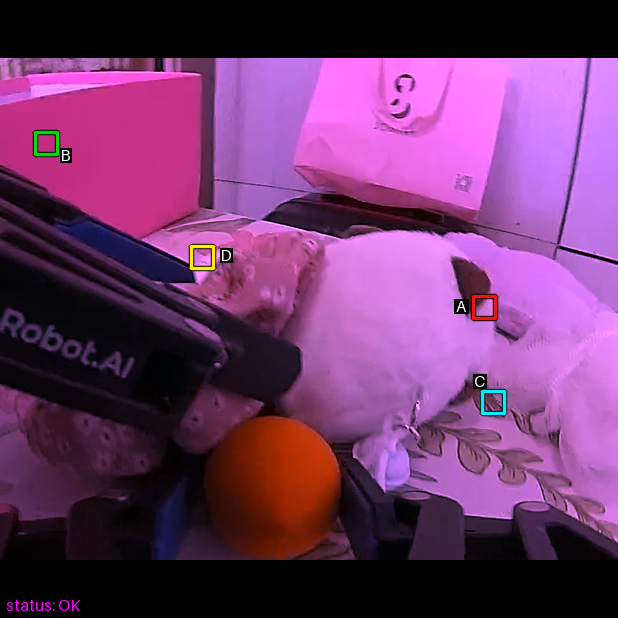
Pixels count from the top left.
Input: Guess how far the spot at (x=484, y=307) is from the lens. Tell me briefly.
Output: Somewhere near 0.18 m.
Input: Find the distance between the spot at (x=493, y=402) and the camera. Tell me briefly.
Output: Close to 0.23 m.
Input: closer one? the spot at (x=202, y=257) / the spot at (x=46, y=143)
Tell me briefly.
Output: The spot at (x=46, y=143), it seems.
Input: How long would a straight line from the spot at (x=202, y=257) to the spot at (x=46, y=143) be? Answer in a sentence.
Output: That's roughly 0.12 m.
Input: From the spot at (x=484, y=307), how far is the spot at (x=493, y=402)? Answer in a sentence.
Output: My estimate is 0.07 m.
